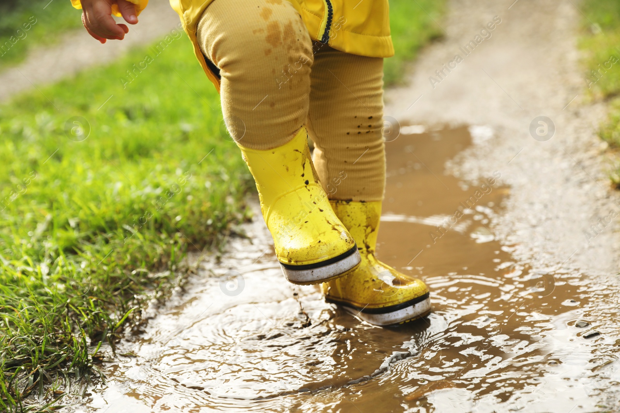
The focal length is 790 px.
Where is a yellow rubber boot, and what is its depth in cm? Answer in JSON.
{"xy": [300, 214], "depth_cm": 93.5}
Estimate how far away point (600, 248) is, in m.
1.13
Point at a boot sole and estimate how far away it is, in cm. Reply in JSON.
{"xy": [390, 311], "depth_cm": 99.8}
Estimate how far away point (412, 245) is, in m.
1.22
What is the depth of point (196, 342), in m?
1.03
